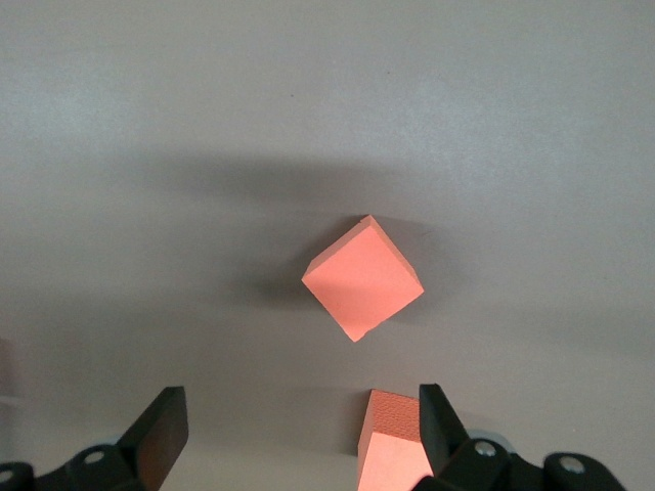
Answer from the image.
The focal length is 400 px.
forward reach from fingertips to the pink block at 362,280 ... 0.11 m
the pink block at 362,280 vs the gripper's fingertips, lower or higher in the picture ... higher
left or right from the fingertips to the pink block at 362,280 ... right
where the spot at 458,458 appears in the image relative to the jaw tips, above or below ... below
